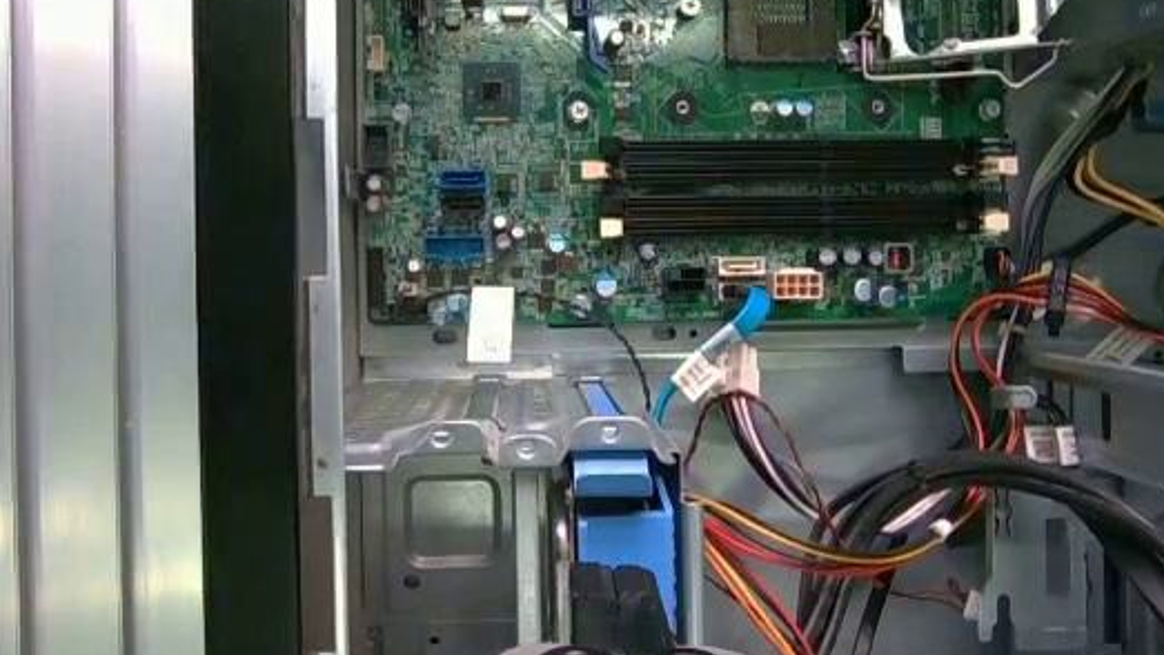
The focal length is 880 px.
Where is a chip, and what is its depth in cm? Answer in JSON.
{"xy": [782, 7], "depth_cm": 33.2}
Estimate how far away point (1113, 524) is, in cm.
24.9
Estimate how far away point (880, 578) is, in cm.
34.2
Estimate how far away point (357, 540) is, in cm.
33.9
